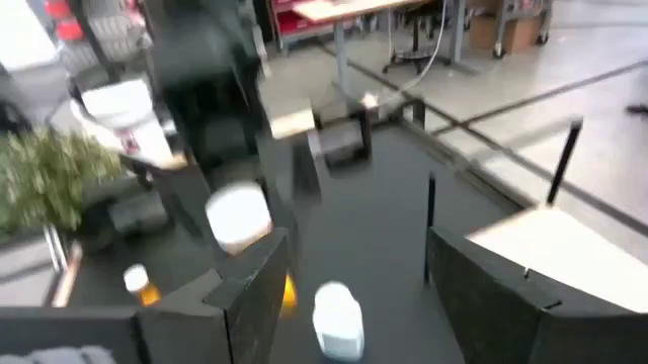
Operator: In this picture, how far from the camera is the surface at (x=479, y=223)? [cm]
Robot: It's about 50.7 centimeters away.
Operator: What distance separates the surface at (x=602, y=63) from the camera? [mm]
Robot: 2811 millimeters or so.
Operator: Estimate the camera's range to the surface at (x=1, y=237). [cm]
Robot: It's about 61.8 centimeters away.
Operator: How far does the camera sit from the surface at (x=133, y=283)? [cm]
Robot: I'd estimate 43.8 centimeters.
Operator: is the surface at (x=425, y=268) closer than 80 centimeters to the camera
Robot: Yes
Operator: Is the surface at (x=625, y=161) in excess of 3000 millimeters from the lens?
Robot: No
